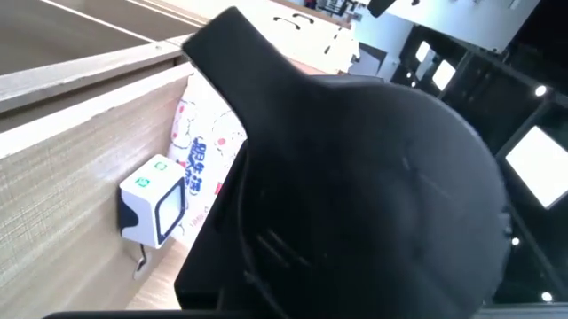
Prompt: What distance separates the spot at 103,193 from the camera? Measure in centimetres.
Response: about 38.1 centimetres

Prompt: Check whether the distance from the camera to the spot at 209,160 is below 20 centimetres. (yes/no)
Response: no

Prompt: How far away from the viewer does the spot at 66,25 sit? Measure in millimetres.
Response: about 641 millimetres

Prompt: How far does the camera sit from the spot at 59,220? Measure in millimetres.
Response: about 321 millimetres

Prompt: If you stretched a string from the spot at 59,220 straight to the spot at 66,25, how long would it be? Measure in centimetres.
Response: about 54.2 centimetres

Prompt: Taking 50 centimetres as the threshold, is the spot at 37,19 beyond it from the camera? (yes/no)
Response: yes

